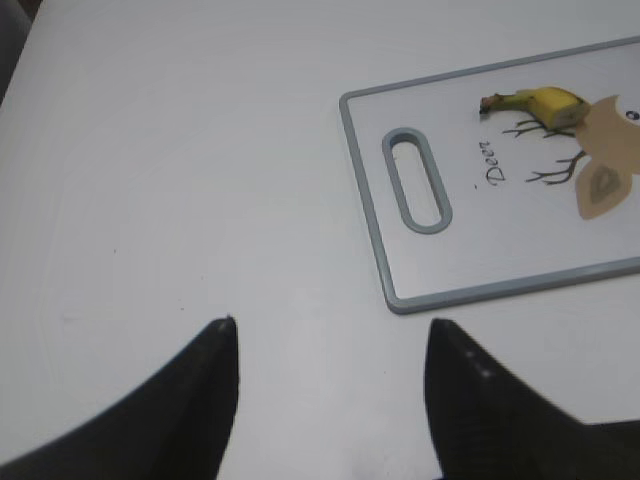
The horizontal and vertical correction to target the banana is 18.6 centimeters right and 2.0 centimeters up.
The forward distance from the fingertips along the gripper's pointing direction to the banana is 30.7 centimeters.
